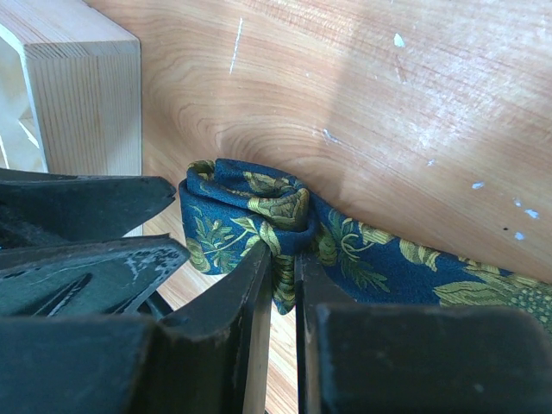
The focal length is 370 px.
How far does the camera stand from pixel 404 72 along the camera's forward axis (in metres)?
0.107

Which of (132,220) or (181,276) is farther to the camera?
(181,276)

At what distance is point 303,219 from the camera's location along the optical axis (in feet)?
0.440

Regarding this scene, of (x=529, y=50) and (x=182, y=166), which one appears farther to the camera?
(x=182, y=166)

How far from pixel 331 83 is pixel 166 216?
159mm

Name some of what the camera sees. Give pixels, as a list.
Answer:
- navy tie [421,267]

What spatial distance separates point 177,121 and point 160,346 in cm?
17.3

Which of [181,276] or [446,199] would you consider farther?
[181,276]

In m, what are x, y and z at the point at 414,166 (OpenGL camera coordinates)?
(0.044, 0.013, -0.114)

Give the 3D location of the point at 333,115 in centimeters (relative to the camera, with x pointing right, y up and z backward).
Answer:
(2.0, 3.2, -12.9)

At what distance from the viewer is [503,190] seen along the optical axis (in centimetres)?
9.8

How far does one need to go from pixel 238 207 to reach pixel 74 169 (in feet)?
0.413

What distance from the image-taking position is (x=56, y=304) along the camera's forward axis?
0.459 ft

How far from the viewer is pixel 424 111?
10.6cm

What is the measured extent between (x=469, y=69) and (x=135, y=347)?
10.0cm

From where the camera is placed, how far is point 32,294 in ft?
0.437

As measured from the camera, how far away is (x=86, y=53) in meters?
0.181

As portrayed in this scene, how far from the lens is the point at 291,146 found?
0.149 meters
